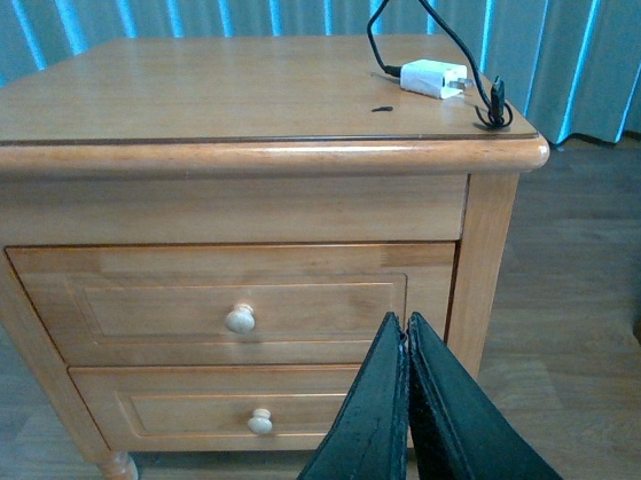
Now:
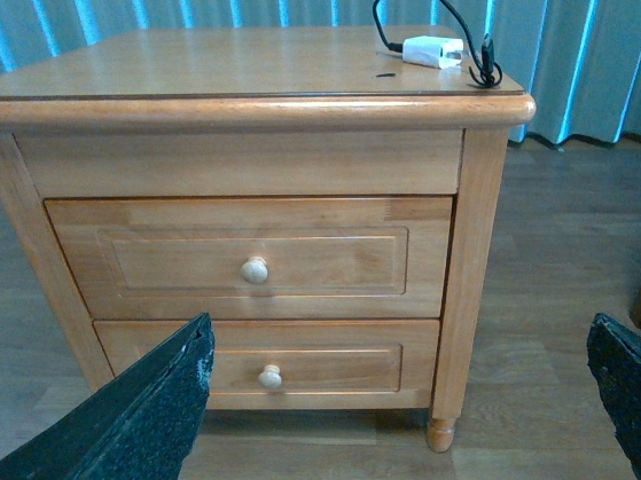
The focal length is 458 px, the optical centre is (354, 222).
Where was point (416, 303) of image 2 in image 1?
hidden
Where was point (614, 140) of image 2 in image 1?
[615, 140]
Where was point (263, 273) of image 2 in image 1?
[249, 322]
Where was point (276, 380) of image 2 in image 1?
[267, 426]
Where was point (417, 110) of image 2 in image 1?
[418, 156]
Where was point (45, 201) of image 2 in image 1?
[6, 248]
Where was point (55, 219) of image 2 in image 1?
[19, 267]
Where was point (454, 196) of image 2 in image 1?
[457, 242]
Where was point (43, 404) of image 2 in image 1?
[23, 438]
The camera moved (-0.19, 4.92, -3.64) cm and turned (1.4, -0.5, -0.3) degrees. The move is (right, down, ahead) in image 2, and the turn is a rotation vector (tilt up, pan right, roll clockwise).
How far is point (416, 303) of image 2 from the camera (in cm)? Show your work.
Match in image 1: hidden, so can't triangulate
Depth ~ 47.5 cm
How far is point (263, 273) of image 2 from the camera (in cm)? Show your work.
Match in image 1: (249, 322)
Lens distortion: small
Without the rotation = (249, 322) rotated by (-1.4, 0.5, 0.3) degrees = (252, 333)
Disparity in y = 333 - 273 = 60 px
Pixels from centre = 333 - 222 = 111 px
Depth = (focal length * move down - pixels from centre * move ahead) / disparity = (458 * 4.92 - 111 * (-3.64)) / 60 = (2253.36 - (-404.04)) / 60 = 2657.4 / 60 = 44.3 cm
